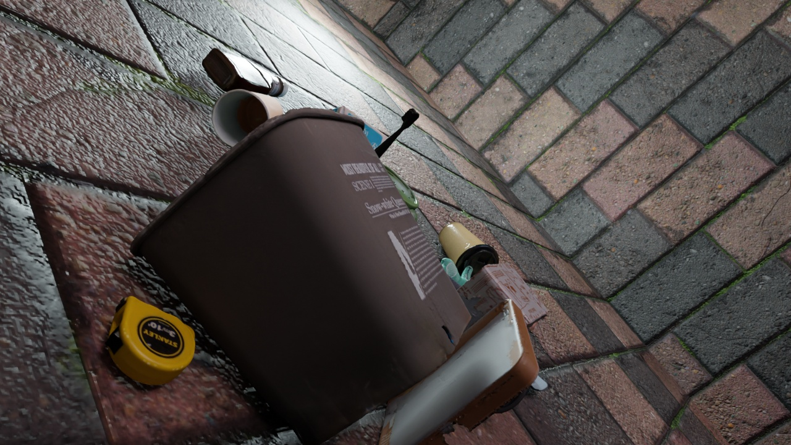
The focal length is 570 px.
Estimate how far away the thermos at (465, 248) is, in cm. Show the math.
Opposite edges: (446, 225), (497, 263)
True size across the view ≈ 12.8 cm
Size in pixels = √((497 - 446)² + (263 - 225)²) = 64 px
Distance = focal length × true size / size in pixels = 570 × 12.8 / 64 = 114.0 cm
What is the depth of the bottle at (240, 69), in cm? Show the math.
Opposite edges: (201, 63), (287, 92)
True size across the view ≈ 15.4 cm
Size in pixels = √((287 - 201)² + (92 - 63)²) = 91 px
Distance = focal length × true size / size in pixels = 570 × 15.4 / 91 = 96.5 cm
